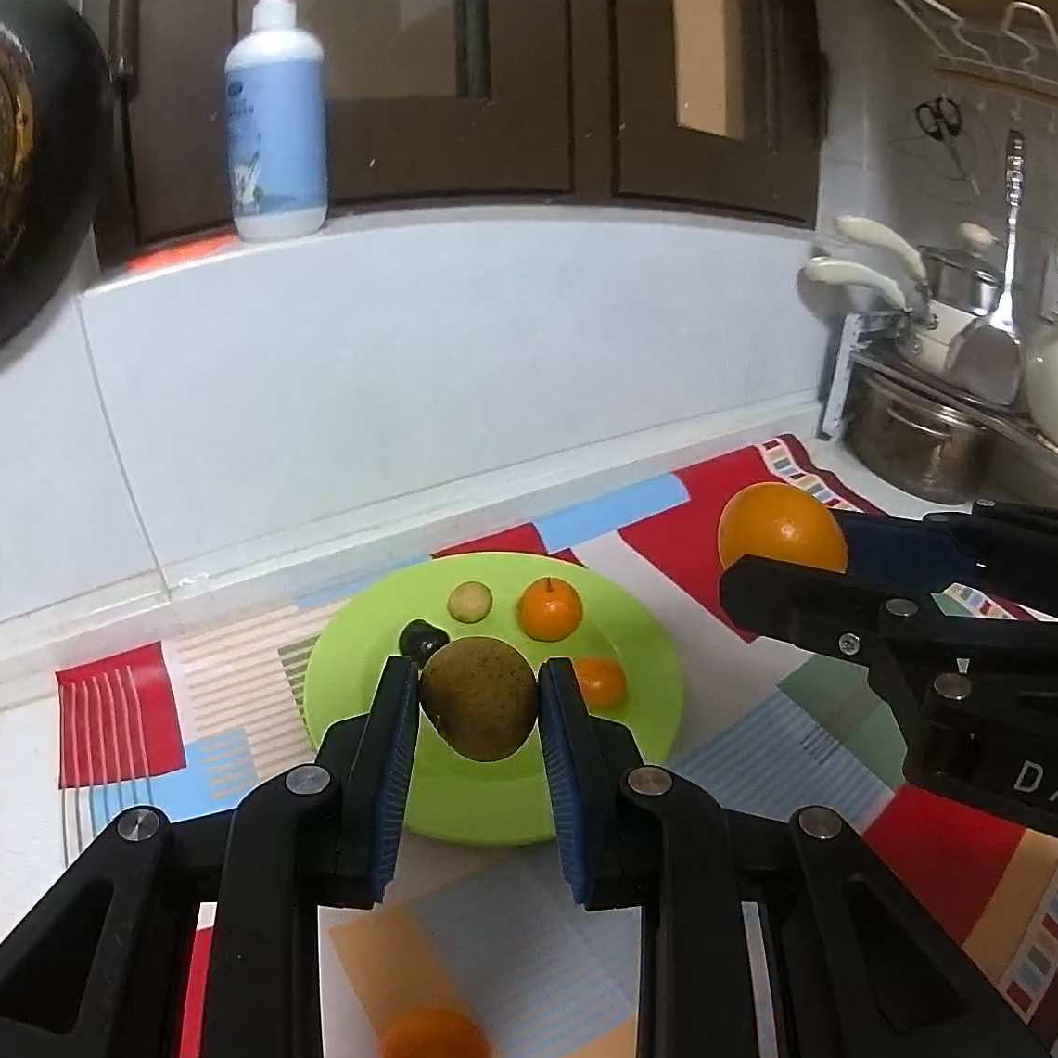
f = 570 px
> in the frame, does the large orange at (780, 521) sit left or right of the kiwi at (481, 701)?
right
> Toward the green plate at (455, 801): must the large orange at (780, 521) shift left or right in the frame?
left
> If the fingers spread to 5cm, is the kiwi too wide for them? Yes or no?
no
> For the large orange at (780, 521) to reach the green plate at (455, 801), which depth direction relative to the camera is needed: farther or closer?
farther
